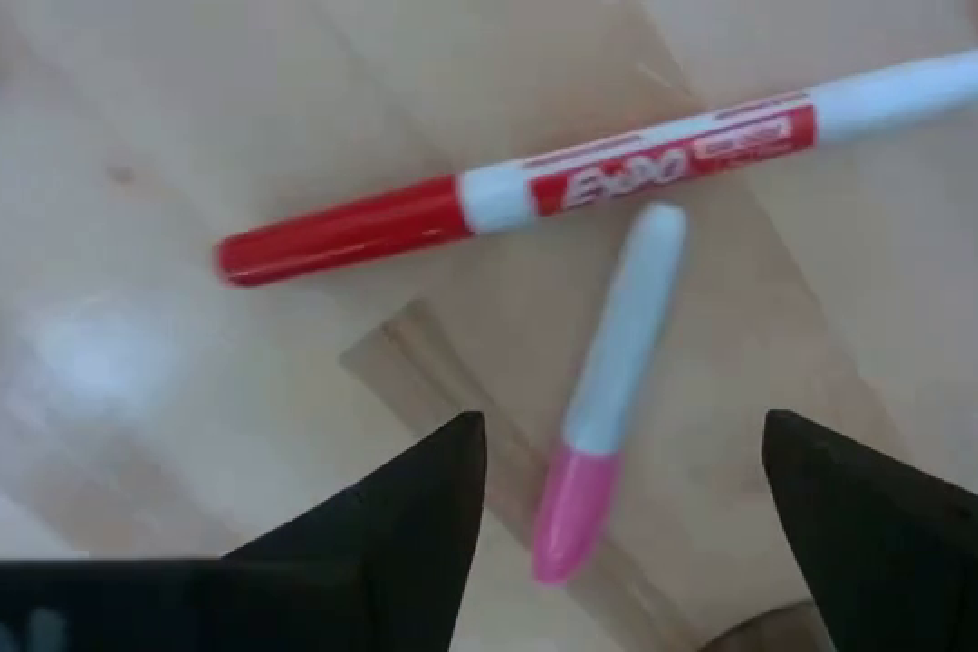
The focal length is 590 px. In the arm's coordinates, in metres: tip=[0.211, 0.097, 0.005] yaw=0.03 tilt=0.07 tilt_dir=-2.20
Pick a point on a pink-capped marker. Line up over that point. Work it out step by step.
Pink-capped marker: at (613, 388)
Where the gripper would land: (623, 398)
Offset right in the picture: about -0.002 m
Offset up in the picture: about 0.002 m
Picture right, in the arm's axes = (cos(yaw), sin(yaw)) = (cos(0.03), sin(0.03)) = (1.000, 0.030)
Picture up, in the arm's axes = (-sin(yaw), cos(yaw)) = (-0.030, 1.000)
Move = offset right * picture right + offset up * picture up = -0.002 * (1.000, 0.030) + 0.002 * (-0.030, 1.000) = (-0.002, 0.002) m
Goal = tip + move = (0.211, 0.097) + (-0.002, 0.002) = (0.209, 0.099) m
Length of the move = sqrt((-0.002)^2 + 0.002^2) = 0.003 m
Already lined up (within 0.02 m)? 0.003 < 0.02, so yes
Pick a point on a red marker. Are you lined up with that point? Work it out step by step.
Red marker: at (533, 189)
Where the gripper would land: (623, 398)
Offset right in the picture: about -0.017 m
Offset up in the picture: about 0.043 m
Picture right, in the arm's axes = (cos(yaw), sin(yaw)) = (cos(0.03), sin(0.03)) = (1.000, 0.030)
Picture up, in the arm's axes = (-sin(yaw), cos(yaw)) = (-0.030, 1.000)
Move = offset right * picture right + offset up * picture up = -0.017 * (1.000, 0.030) + 0.043 * (-0.030, 1.000) = (-0.018, 0.042) m
Goal = tip + move = (0.211, 0.097) + (-0.018, 0.042) = (0.193, 0.139) m
Length of the move = sqrt((-0.018)^2 + 0.042^2) = 0.046 m
Lined up (within 0.02 m)? 0.046 >= 0.02, so no
